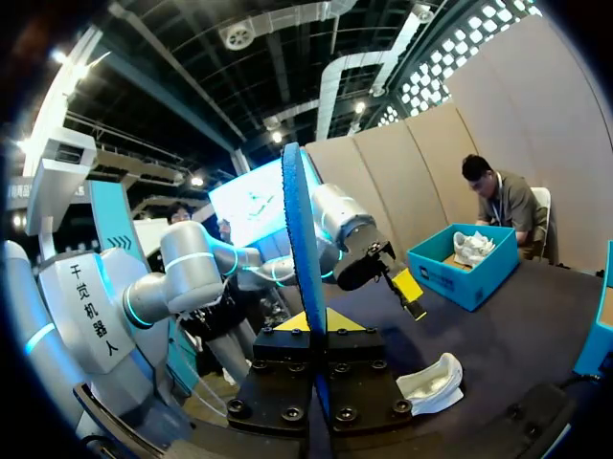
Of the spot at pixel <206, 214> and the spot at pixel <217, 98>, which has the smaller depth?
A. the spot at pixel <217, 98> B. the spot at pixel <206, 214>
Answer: B
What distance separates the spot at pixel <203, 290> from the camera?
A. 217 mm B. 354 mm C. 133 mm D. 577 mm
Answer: B
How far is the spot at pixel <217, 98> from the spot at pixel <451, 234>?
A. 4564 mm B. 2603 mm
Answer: A
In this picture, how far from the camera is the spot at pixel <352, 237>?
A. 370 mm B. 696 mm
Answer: A
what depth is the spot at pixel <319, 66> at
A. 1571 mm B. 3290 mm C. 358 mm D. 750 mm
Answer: B
